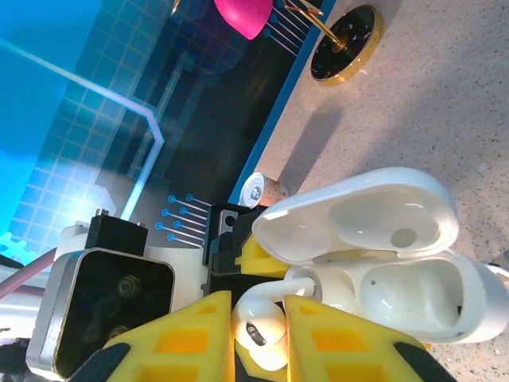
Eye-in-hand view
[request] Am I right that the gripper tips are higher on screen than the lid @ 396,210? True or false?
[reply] false
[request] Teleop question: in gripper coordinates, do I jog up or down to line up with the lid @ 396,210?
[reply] up
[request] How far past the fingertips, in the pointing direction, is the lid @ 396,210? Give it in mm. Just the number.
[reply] 6
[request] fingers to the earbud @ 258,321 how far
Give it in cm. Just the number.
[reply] 1.1
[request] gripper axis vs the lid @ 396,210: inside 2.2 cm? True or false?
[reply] false
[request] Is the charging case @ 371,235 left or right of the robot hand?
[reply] right
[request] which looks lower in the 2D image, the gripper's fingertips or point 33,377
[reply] point 33,377
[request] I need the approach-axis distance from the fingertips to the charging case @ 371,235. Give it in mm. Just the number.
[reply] 11
